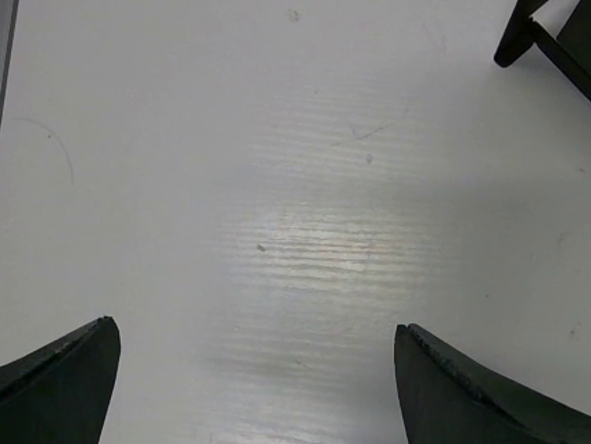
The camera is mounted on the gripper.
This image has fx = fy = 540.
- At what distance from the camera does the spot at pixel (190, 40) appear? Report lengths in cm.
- approximately 28.5 centimetres
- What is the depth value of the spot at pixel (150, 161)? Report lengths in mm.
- approximately 278 millimetres
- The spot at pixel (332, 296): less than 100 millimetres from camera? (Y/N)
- N
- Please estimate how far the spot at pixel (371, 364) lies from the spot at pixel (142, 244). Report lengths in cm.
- approximately 12.7 centimetres
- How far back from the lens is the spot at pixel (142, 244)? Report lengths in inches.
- approximately 10.7 inches
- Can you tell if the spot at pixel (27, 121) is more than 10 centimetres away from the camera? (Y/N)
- Y
